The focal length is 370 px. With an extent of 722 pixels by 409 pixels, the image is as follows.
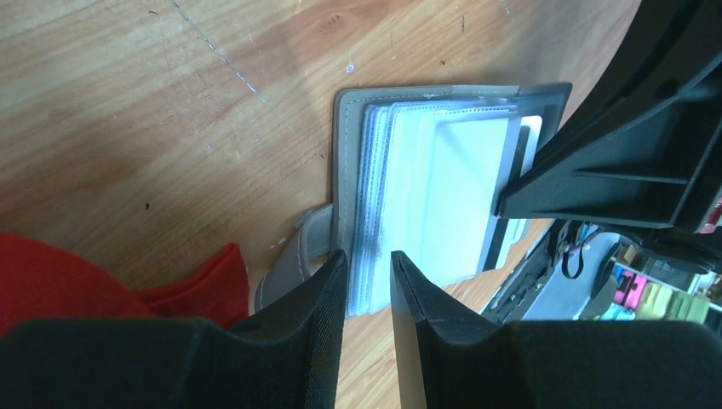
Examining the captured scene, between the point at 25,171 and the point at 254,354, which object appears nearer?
the point at 254,354

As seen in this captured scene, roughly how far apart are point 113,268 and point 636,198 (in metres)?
0.217

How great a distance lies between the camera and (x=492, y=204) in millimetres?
181

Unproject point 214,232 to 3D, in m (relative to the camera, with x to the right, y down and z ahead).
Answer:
(-0.046, 0.007, 0.110)

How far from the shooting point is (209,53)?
0.090 meters

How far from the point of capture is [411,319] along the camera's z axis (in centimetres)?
7.9

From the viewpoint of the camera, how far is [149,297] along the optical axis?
3.84 inches

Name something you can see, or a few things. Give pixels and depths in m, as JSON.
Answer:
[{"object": "credit cards", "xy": [460, 192], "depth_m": 0.166}]

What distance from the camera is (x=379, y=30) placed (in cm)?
12.4

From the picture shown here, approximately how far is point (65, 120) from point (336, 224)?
8.6 cm

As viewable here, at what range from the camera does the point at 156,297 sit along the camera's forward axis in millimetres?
98

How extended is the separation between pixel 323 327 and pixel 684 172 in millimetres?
175

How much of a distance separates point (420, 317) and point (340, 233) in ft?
0.225

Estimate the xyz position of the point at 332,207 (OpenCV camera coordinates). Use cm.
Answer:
(-1.3, 0.0, 13.9)

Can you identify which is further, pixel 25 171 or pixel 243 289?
pixel 243 289

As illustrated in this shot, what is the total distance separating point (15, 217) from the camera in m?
0.076

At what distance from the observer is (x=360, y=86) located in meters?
0.128
